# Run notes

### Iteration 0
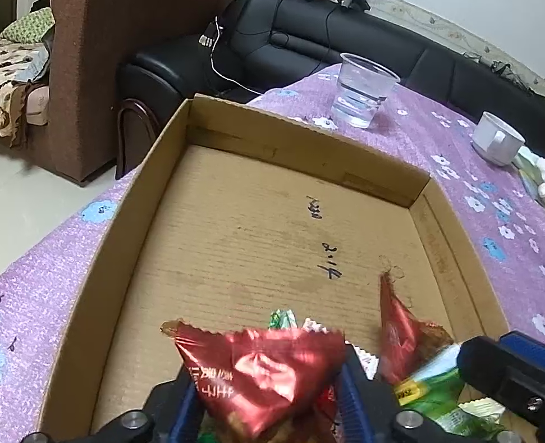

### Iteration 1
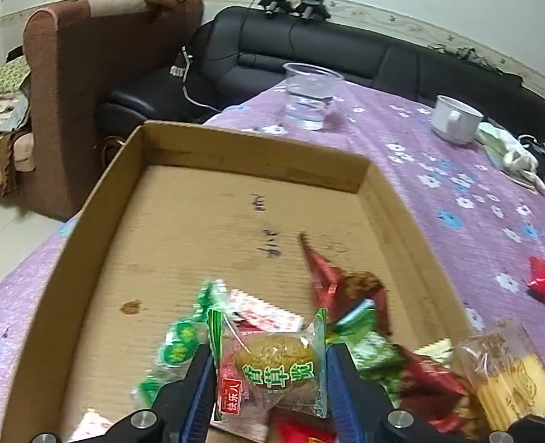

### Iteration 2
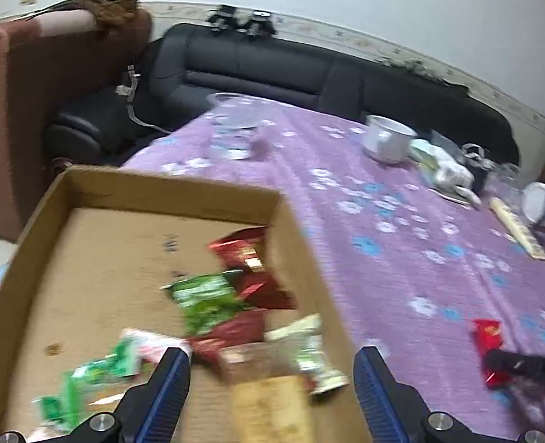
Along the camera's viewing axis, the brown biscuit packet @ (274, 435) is 14.3 centimeters out.
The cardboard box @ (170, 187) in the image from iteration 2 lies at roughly 29.6 centimeters from the camera.
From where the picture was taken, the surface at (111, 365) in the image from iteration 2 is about 15.3 centimeters away.
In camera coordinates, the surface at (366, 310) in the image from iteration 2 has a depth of 26.2 centimeters.
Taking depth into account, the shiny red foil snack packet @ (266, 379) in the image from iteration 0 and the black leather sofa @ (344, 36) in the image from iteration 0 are 152.1 centimeters apart.
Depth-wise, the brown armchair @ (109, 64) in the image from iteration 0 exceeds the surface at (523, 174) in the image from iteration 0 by 57.1 centimeters.
